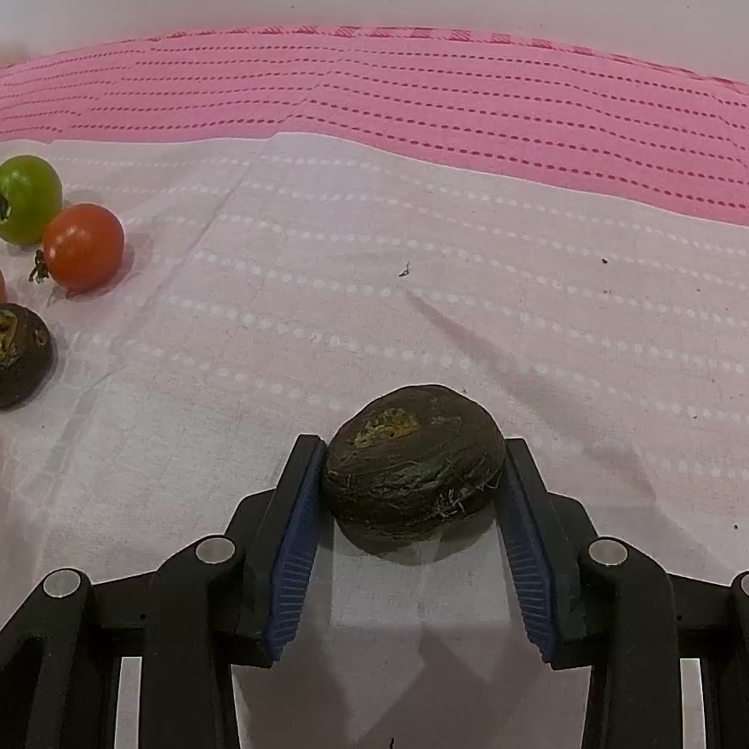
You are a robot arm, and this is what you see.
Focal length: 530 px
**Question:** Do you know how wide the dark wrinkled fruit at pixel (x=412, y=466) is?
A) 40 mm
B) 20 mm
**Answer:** A

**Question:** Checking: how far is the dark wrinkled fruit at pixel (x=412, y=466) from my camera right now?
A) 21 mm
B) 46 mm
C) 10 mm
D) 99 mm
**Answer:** D

